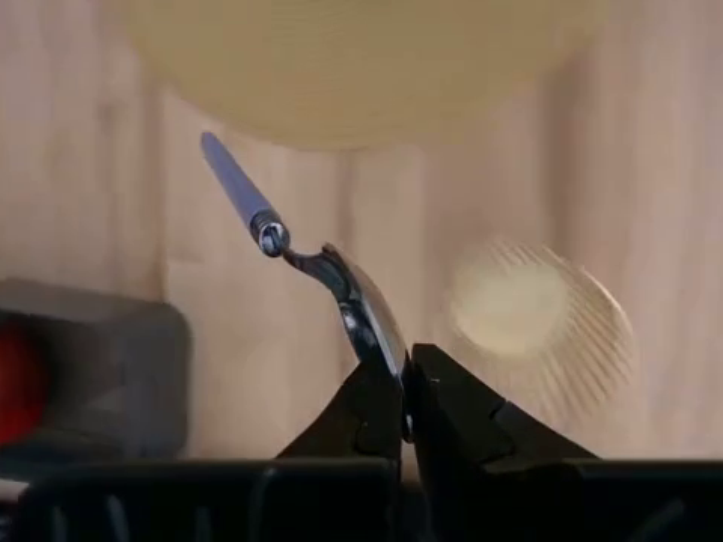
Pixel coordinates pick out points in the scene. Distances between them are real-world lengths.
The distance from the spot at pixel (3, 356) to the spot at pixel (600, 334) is 397 millimetres.
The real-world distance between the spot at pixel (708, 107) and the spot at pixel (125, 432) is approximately 445 millimetres.
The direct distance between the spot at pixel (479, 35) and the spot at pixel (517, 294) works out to 159 millimetres.
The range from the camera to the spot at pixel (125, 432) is 371 millimetres.
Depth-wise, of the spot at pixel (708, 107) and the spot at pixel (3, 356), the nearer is the spot at pixel (708, 107).
